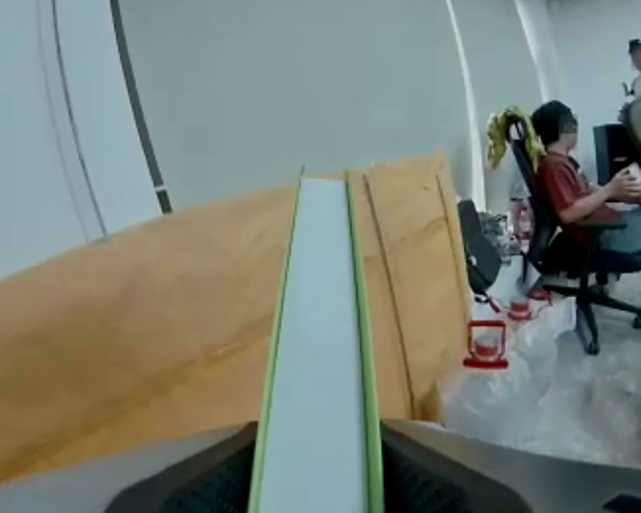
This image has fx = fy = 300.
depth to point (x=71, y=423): 312 mm
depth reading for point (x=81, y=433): 318 mm
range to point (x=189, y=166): 595 mm
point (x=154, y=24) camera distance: 518 mm
